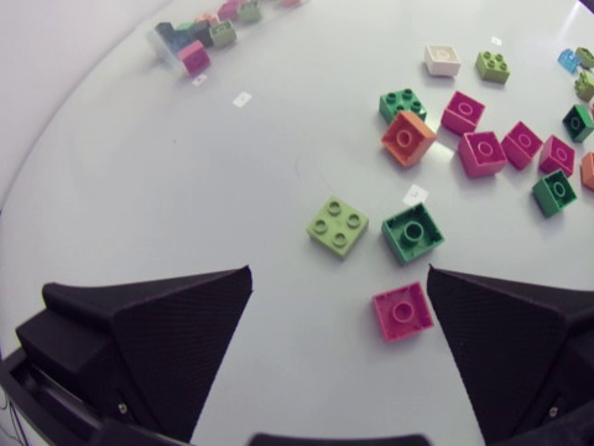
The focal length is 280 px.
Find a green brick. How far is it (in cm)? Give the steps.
Pixel: (338, 227)
Endpoints: (318, 212), (357, 239)
Apparent size = sqrt((357 - 318)**2 + (239 - 212)**2) = 47 px
Actual size ~ 3.3 cm
Depth = focal length * actual size / apparent size = 280 * 3.3 / 47 = 19.7 cm
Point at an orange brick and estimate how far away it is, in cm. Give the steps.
Pixel: (408, 136)
Endpoints: (391, 121), (423, 154)
Apparent size = sqrt((423 - 391)**2 + (154 - 121)**2) = 46 px
Actual size ~ 3.6 cm
Depth = focal length * actual size / apparent size = 280 * 3.6 / 46 = 21.9 cm
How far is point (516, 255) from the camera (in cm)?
19.0
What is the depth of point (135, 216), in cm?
22.4
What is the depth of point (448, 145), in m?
0.232
